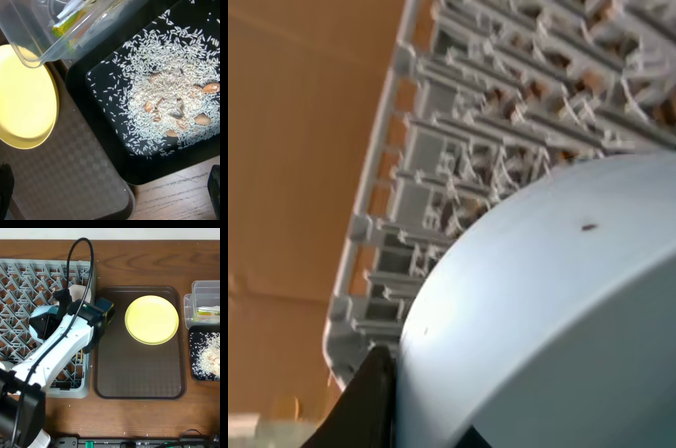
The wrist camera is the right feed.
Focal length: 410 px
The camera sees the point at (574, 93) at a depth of 13 in.
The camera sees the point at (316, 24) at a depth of 22 in.
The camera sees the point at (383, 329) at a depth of 17 in.
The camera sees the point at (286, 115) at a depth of 22 in.
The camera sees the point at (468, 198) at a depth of 16 in.
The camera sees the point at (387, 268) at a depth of 18 in.
